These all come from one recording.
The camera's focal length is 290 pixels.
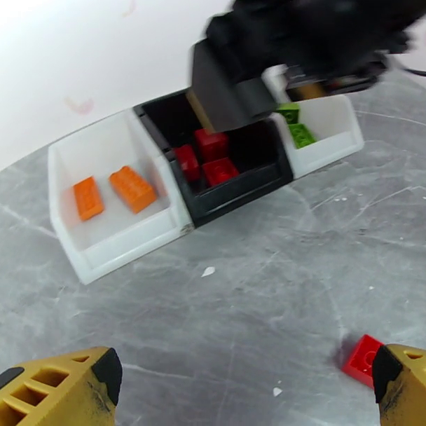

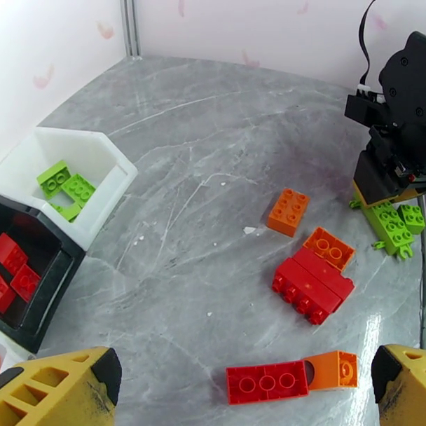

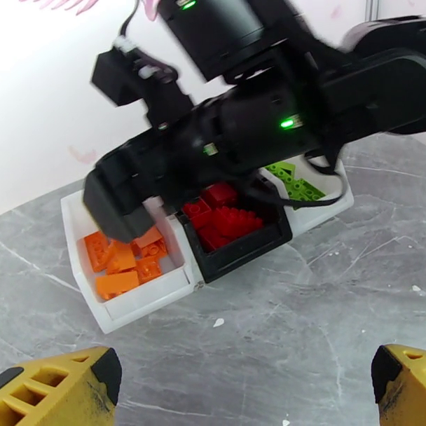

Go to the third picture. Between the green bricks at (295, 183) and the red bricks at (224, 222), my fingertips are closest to the red bricks.
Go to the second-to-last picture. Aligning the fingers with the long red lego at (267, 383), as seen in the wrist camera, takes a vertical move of 12.6 cm down.
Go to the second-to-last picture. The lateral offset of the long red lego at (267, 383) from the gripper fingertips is 1.4 cm to the right.
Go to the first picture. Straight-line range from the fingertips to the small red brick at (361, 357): 14.9 cm.
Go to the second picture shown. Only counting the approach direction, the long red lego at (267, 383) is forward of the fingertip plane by 6.8 cm.
